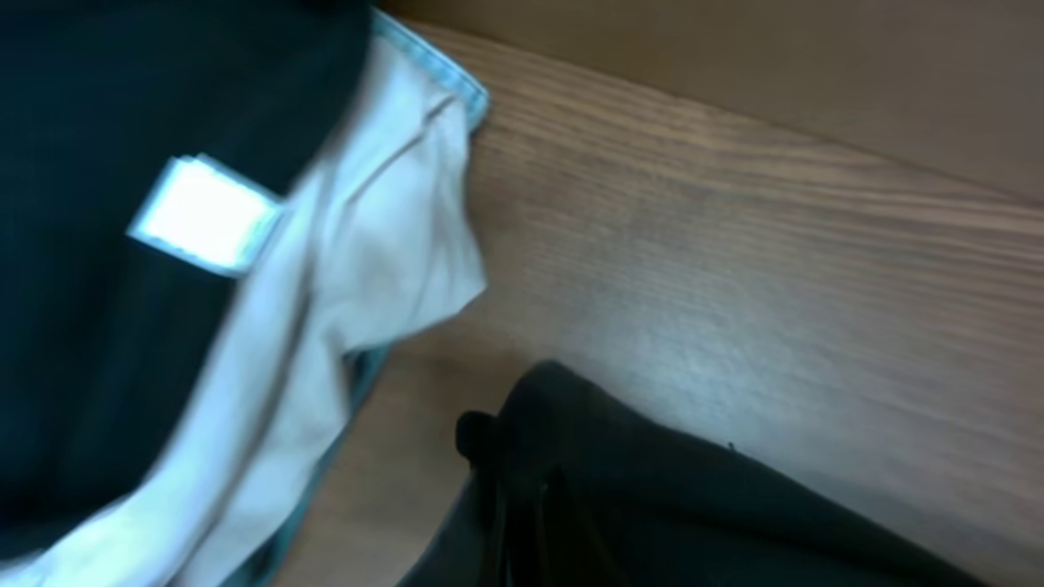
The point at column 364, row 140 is 8.5 cm above the table.
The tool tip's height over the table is 17.1 cm.
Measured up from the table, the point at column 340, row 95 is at 10.4 cm.
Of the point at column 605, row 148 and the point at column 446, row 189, the point at column 605, row 148 is lower.
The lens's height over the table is 27.0 cm.
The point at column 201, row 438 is 9.4 cm above the table.
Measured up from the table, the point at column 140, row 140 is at 12.9 cm.
